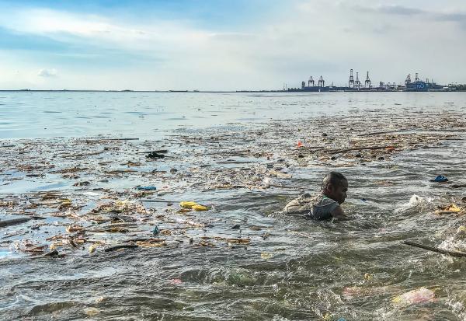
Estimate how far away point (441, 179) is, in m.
11.805
